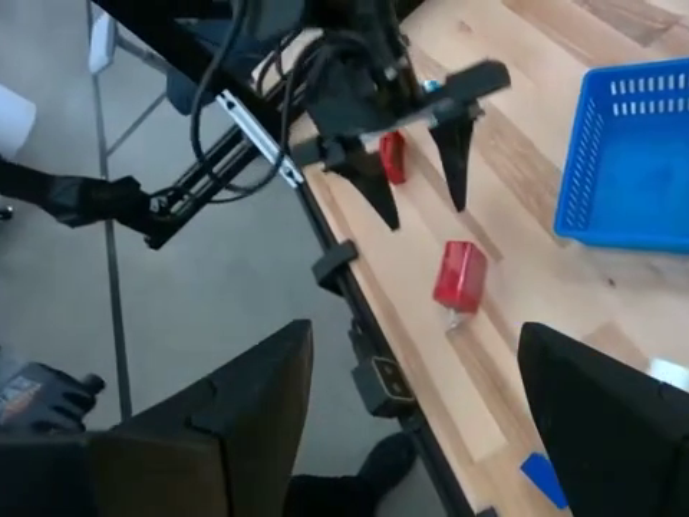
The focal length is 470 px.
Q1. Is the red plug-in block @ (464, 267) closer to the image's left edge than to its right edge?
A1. no

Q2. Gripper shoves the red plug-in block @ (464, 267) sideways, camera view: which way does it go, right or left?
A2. right

